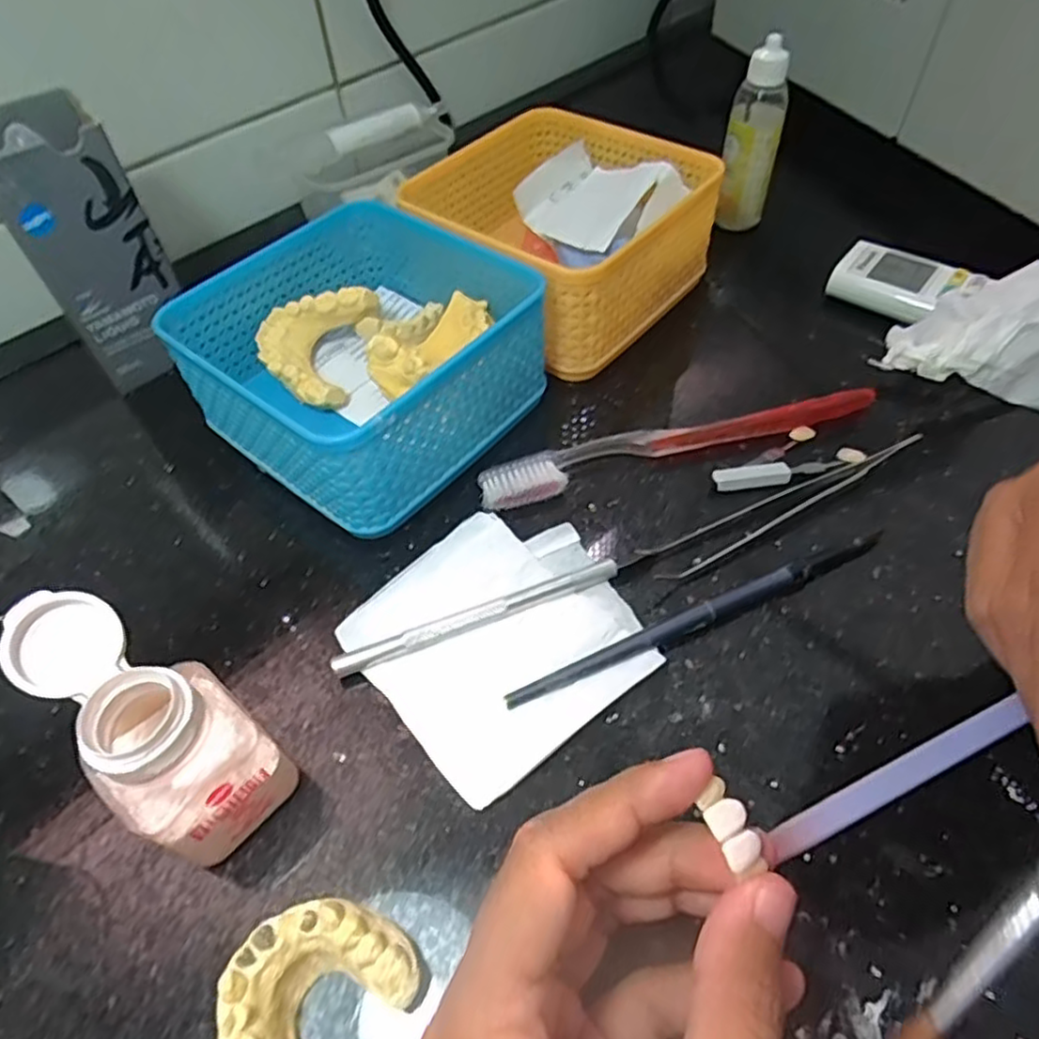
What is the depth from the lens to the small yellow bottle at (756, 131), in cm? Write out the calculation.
Edges: (775, 31), (732, 232)
True size across the view: about 12.9 cm
Size in pixels = sqrt((775 - 732)^2 + (232 - 31)^2) = 206 px
Focal length: about 680 px
Distance from the camera = focal length * true size / size in pixels = 680 * 12.9 / 206 = 42.6 cm
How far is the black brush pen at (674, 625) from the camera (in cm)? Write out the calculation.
Edges: (505, 705), (877, 539)
True size across the view: about 15.5 cm
Size in pixels = sqrt((877 - 505)^2 + (705 - 539)^2) = 407 px
Distance from the camera = focal length * true size / size in pixels = 680 * 15.5 / 407 = 25.9 cm
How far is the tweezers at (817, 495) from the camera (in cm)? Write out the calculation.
Edges: (666, 581), (914, 433)
True size across the view: about 12.3 cm
Size in pixels = sqrt((914 - 666)^2 + (581 - 433)^2) = 289 px
Distance from the camera = focal length * true size / size in pixels = 680 * 12.3 / 289 = 28.9 cm
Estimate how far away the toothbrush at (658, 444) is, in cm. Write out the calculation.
Edges: (480, 498), (875, 390)
True size across the view: about 18.8 cm
Size in pixels = sqrt((875 - 480)^2 + (498 - 390)^2) = 409 px
Distance from the camera = focal length * true size / size in pixels = 680 * 18.8 / 409 = 31.3 cm
